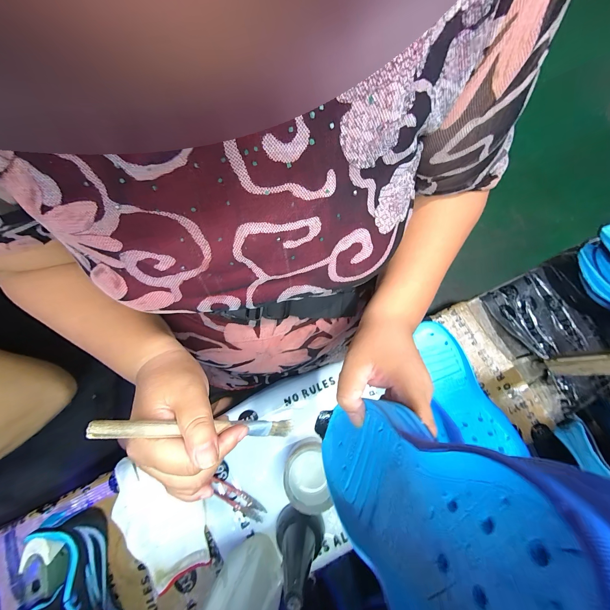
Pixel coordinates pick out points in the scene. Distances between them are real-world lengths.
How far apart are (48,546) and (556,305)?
848 mm

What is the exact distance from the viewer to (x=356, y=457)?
0.21 metres

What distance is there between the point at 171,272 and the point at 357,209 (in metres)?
0.14

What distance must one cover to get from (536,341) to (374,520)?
1.554 ft

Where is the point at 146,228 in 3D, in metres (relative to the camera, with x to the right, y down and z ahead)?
(-0.105, -0.050, 0.175)

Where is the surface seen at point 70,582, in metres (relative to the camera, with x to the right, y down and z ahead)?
(-0.283, 0.335, 0.319)

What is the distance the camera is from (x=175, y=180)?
15.8cm

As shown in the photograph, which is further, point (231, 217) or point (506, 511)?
point (231, 217)

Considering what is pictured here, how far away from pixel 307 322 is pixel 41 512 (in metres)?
0.52

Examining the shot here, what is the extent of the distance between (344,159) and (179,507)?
0.51 meters

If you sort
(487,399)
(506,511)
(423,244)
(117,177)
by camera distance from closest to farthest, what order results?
(506,511) < (117,177) < (423,244) < (487,399)

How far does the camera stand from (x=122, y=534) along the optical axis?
390 mm

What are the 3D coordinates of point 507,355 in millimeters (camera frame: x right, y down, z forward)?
(359, 89, 469)

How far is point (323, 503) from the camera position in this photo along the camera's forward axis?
0.37m

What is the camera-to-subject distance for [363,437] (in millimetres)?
216

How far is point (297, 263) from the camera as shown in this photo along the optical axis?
0.676ft

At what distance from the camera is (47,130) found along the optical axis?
134 millimetres

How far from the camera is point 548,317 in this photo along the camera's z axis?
484 mm

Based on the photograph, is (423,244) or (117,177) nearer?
(117,177)

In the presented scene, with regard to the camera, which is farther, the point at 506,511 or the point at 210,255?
the point at 210,255

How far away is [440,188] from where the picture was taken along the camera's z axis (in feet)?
0.91

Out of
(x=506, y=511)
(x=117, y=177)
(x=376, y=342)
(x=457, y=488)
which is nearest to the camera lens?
(x=506, y=511)

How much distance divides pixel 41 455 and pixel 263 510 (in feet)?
1.51
